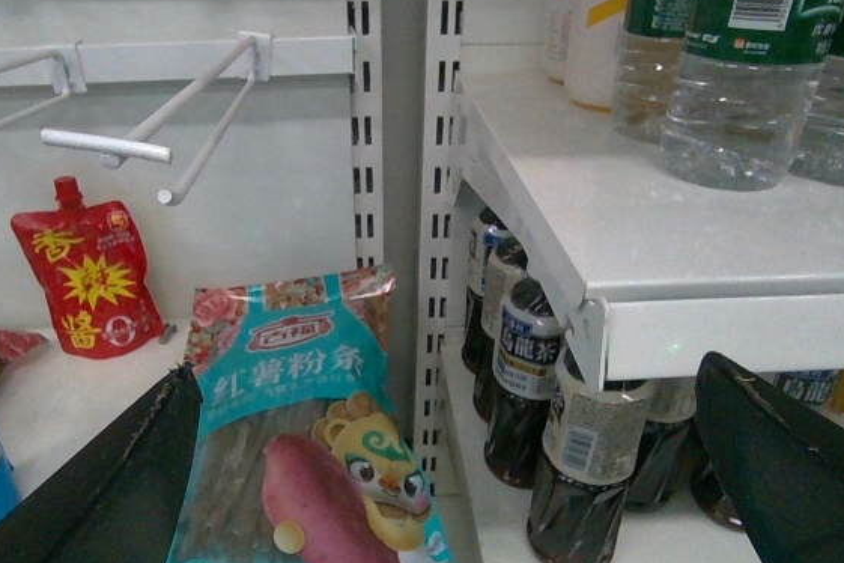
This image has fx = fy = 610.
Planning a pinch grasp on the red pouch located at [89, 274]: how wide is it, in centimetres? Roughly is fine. The red pouch located at [89, 274] is approximately 10 cm in width.
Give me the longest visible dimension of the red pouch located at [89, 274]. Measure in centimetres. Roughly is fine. In the real world, the longest dimension of the red pouch located at [89, 274] is about 17 cm.
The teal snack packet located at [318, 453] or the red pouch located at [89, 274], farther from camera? Comparing how far the teal snack packet located at [318, 453] and the red pouch located at [89, 274] are from the camera, the farther is the red pouch.
